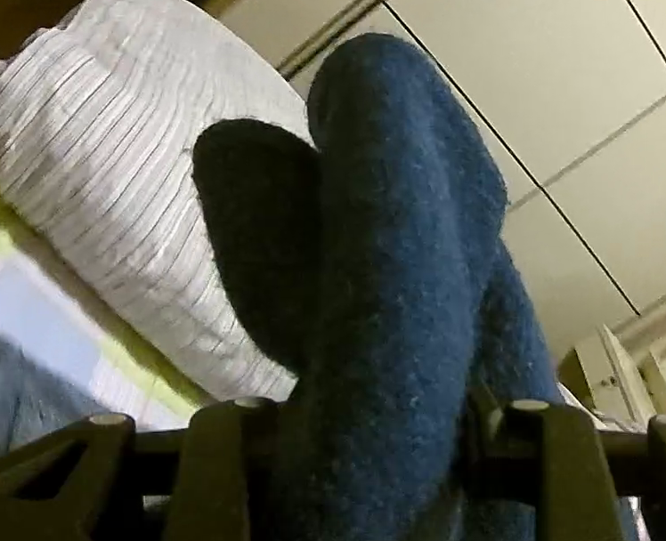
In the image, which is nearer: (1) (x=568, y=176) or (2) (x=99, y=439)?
(2) (x=99, y=439)

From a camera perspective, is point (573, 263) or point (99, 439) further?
point (573, 263)

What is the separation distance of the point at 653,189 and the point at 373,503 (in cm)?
250.9

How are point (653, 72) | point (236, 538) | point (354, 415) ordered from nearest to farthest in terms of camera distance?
1. point (236, 538)
2. point (354, 415)
3. point (653, 72)

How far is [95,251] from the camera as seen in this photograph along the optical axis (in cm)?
64.2

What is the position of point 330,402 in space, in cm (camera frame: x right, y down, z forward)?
(0.0, 1.8, 9.1)

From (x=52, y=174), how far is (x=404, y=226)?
576mm

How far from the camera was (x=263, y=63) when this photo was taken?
3.285 ft

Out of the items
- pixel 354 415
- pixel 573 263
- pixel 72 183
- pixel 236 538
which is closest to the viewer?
pixel 236 538

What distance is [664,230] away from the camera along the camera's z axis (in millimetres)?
2373

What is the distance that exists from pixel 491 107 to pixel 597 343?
1.002 m

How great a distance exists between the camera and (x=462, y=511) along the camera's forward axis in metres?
0.099

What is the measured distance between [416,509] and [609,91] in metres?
2.258

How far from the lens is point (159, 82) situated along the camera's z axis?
2.294 ft

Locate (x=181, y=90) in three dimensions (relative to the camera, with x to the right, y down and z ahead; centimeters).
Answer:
(-17.7, -20.4, 73.2)

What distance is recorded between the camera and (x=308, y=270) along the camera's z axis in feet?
0.401

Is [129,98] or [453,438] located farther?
[129,98]

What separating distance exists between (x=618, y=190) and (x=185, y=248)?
2.017 m

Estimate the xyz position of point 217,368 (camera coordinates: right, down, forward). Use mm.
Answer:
(-131, 112, 740)

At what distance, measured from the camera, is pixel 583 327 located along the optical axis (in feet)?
8.729

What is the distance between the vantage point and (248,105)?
875 mm

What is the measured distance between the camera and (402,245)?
0.325 feet

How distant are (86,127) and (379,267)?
579 millimetres
